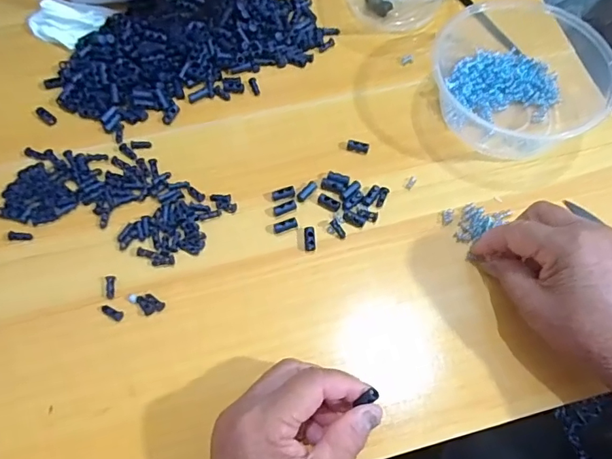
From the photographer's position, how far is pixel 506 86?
426 mm

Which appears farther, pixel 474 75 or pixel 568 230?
pixel 474 75

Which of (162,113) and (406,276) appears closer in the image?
(406,276)

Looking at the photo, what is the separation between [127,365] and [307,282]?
140 millimetres

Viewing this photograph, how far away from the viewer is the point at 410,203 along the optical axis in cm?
38.7

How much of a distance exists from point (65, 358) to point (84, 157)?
0.170 m

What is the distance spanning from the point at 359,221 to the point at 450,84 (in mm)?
158

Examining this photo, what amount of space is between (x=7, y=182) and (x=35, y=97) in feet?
0.294

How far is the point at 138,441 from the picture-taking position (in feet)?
1.016

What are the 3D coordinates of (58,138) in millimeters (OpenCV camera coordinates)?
(-211, -76, 429)

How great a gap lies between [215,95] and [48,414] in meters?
0.288

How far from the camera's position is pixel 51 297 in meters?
0.361

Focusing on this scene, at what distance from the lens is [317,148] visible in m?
0.418

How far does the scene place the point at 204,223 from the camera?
0.385 metres

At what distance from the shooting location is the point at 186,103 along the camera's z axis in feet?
1.449

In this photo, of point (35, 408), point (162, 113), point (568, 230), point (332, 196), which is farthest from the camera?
point (162, 113)

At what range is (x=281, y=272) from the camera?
0.364 meters

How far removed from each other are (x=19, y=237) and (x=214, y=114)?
0.185 meters

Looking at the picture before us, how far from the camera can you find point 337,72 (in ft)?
1.482

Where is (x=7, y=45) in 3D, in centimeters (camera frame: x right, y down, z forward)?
(-27.7, -17.0, 47.4)

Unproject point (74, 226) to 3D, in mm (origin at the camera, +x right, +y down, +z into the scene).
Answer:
(-183, -1, 391)

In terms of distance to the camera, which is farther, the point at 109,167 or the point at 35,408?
the point at 109,167

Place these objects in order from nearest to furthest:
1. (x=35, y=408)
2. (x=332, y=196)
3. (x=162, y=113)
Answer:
1. (x=35, y=408)
2. (x=332, y=196)
3. (x=162, y=113)
